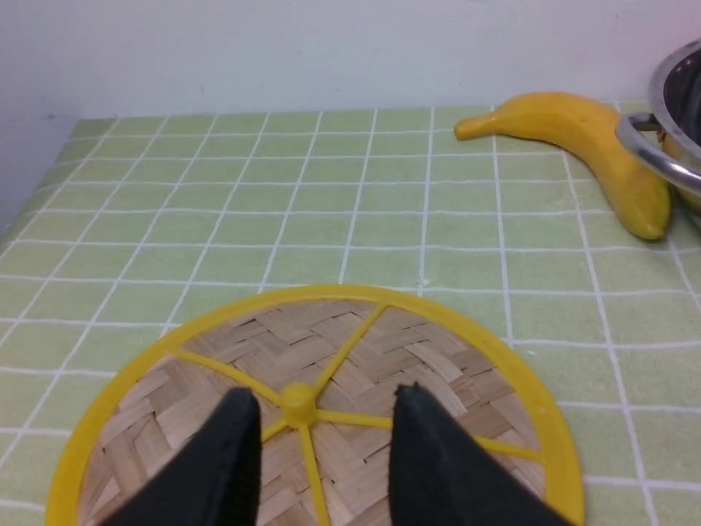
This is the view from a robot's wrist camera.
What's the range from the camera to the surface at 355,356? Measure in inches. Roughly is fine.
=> It's 12 in away.
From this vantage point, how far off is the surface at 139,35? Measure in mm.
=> Roughly 510 mm from the viewpoint.
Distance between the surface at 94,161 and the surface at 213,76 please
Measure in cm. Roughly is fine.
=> Around 12 cm, point to point.
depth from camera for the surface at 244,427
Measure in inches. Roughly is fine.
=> Depth: 4 in.
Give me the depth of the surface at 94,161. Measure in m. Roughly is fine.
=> Maybe 0.50 m.
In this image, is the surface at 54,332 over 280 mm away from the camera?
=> Yes.
